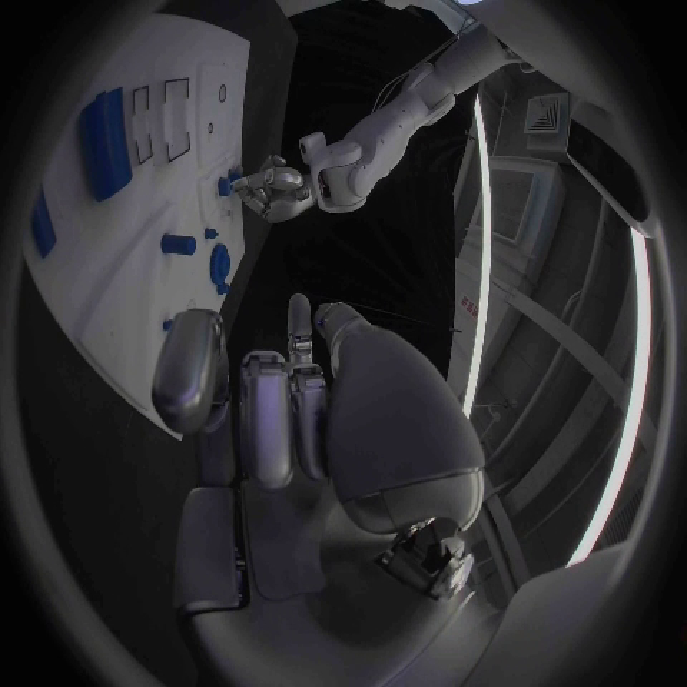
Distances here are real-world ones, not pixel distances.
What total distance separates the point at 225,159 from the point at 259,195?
0.256 ft

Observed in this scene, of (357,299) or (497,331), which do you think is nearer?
(357,299)

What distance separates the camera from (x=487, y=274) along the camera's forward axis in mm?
1306

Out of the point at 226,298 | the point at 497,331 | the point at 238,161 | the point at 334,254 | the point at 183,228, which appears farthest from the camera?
the point at 497,331

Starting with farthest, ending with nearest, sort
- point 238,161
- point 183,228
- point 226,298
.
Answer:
point 226,298
point 238,161
point 183,228

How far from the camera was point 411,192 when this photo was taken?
0.888 meters

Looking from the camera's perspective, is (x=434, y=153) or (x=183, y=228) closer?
(x=183, y=228)

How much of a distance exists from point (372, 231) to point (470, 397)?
4.937 feet

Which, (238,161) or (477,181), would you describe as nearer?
(238,161)

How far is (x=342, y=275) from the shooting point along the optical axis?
0.839 meters

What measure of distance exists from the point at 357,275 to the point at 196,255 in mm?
716

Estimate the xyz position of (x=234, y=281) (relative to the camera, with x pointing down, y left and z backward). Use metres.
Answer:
(-0.123, 0.256, -0.430)

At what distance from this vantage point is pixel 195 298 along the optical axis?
0.778 ft

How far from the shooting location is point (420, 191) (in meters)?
0.904

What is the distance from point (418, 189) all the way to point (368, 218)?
377mm

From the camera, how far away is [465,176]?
7.972 feet

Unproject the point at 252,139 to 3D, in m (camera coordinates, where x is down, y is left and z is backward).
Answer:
(-0.358, 0.186, -0.309)

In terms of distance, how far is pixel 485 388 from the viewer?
247.5cm

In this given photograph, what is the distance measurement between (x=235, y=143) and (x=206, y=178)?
104mm

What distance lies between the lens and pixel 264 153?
415 millimetres

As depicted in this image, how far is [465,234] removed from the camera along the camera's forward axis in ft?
8.909

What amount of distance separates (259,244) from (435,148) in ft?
3.825

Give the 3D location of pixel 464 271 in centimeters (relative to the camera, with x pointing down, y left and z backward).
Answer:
(-93.6, -206.1, -266.8)
